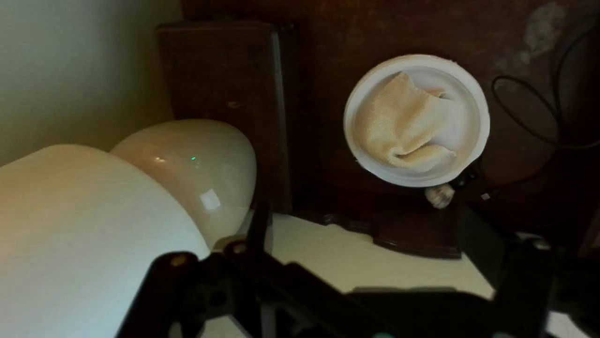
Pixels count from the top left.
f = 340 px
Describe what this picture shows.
A round white dish with a cream cloth in it sits on a dark brown surface near a black cable, with large, smooth, pale rounded objects on the left and black gripper parts along the bottom edge.
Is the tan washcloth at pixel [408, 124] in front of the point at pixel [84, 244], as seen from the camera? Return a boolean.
False
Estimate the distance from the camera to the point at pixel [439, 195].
68.7 cm
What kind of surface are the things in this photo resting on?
They are on a dark brown surface that looks like wooden furniture.
